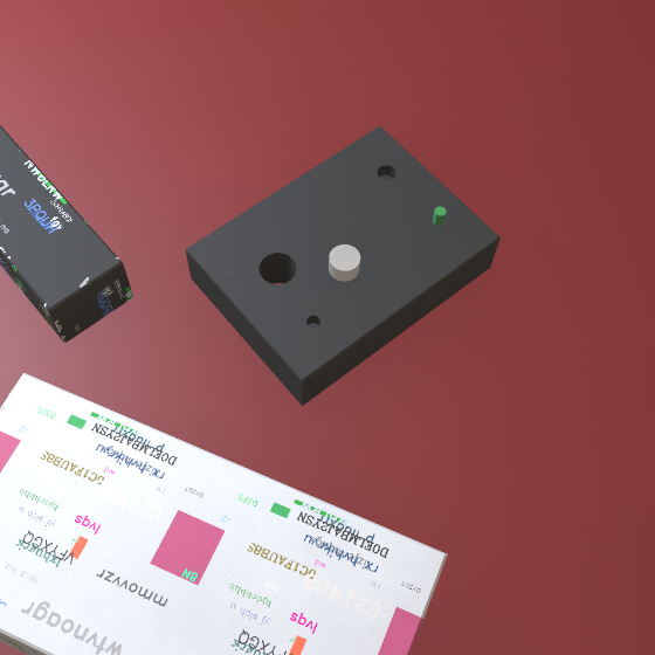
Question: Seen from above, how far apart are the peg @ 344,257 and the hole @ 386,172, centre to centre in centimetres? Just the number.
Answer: 4.9

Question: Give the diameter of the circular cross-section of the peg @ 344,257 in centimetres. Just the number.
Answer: 1.2

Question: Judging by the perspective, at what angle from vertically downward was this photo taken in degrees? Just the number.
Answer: 29

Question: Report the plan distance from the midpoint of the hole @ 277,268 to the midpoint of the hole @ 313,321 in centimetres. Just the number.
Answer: 2.7

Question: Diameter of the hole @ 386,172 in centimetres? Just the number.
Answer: 0.8

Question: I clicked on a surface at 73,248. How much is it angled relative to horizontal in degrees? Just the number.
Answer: 0

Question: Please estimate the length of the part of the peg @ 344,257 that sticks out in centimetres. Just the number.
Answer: 0.7

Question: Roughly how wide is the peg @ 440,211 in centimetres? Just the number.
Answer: 0.4

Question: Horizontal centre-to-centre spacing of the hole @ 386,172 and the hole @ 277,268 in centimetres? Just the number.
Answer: 6.3

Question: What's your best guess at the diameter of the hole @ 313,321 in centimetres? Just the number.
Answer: 0.5

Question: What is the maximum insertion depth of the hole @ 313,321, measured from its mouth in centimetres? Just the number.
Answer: 0.6

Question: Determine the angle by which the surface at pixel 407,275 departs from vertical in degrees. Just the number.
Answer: 90

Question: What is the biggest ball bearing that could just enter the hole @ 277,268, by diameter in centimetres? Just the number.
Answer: 1.4

